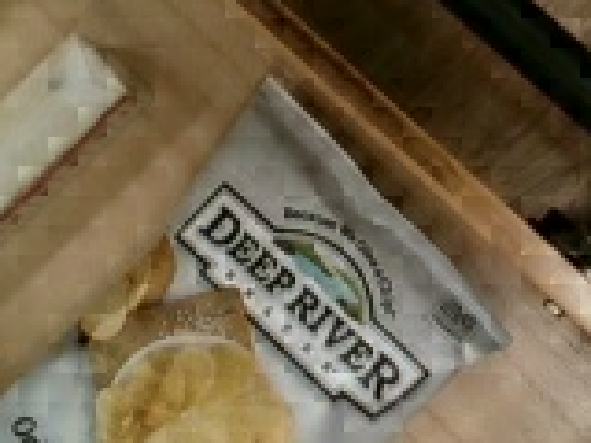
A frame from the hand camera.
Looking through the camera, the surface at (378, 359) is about 399 millimeters away.
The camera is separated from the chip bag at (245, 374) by 403 millimeters.
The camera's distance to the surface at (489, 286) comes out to 426 millimeters.
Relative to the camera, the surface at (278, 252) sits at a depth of 413 millimeters.
